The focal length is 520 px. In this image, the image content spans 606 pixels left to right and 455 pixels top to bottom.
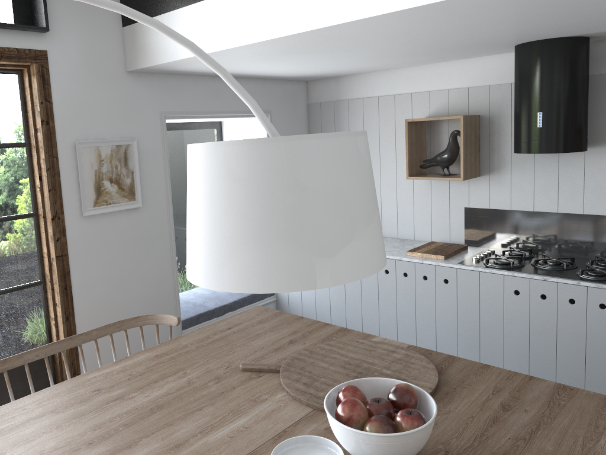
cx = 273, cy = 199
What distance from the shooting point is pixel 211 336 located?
8.14 feet

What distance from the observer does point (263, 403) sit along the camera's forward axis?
184 centimetres

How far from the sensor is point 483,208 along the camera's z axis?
3888 mm

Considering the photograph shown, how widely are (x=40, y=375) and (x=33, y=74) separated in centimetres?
187

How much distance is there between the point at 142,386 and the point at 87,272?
153 centimetres

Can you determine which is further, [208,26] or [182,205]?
[182,205]

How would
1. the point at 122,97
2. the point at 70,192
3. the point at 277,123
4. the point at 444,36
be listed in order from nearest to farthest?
the point at 444,36 < the point at 70,192 < the point at 122,97 < the point at 277,123

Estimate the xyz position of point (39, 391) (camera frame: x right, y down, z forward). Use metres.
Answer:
(-0.90, 0.74, 2.02)

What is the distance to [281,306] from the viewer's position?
4665mm

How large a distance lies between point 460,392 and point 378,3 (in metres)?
1.54

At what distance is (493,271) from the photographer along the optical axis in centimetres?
332

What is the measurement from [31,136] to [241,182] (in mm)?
2637

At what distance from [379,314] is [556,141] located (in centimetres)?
172

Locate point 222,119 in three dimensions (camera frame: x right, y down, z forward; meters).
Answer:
(-0.42, -0.67, 4.38)

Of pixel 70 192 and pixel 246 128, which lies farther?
pixel 246 128

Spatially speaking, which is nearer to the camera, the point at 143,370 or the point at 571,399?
the point at 571,399

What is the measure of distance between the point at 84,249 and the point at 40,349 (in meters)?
1.10

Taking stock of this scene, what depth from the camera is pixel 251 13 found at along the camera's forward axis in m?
2.66

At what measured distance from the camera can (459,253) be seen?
3.80m

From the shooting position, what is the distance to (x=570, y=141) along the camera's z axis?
10.3ft

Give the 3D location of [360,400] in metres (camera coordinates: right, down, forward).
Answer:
(0.26, 0.59, 1.53)

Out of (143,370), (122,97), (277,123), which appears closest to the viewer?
(143,370)

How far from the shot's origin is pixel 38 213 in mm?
3256
